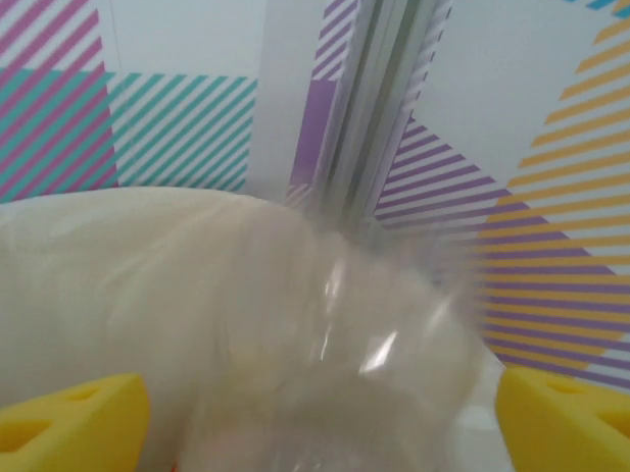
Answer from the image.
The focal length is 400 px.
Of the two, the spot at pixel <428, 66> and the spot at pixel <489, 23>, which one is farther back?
the spot at pixel <428, 66>
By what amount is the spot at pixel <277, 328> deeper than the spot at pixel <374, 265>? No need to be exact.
5 cm
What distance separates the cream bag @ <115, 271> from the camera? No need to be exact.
23 cm
